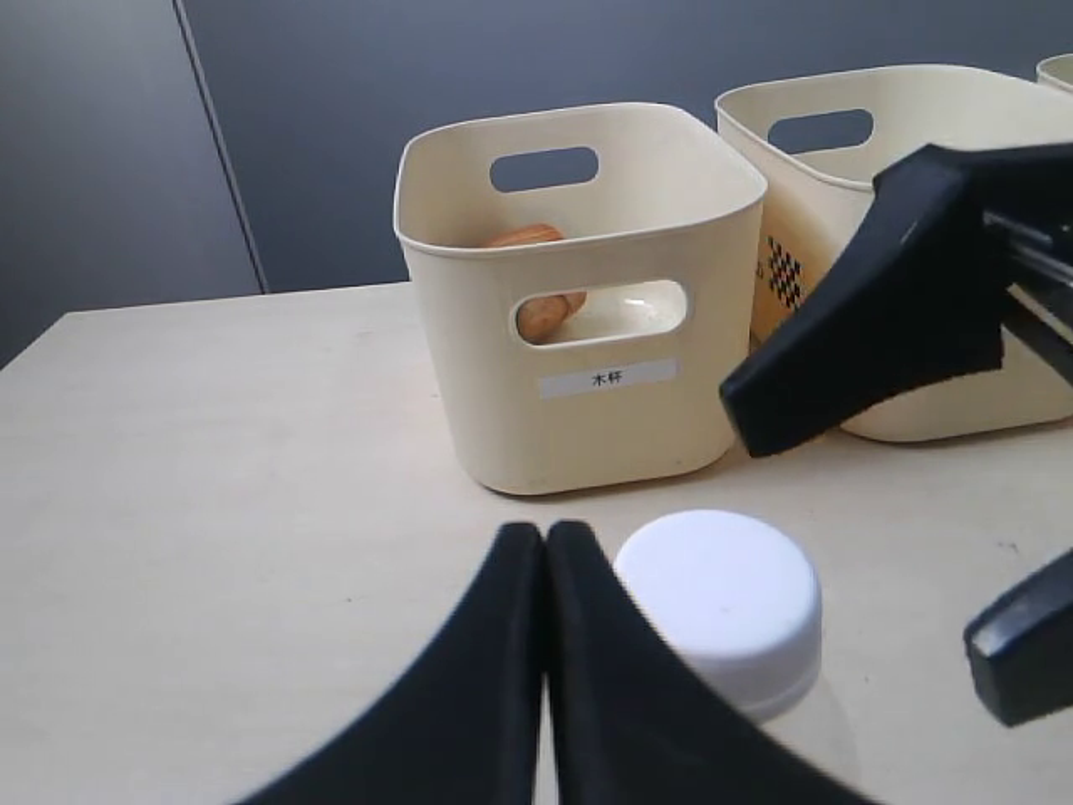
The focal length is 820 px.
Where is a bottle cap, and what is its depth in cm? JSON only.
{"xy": [723, 606], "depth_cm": 18.3}
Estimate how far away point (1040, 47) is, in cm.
93.7
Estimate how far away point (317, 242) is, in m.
1.069
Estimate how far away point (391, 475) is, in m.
0.477
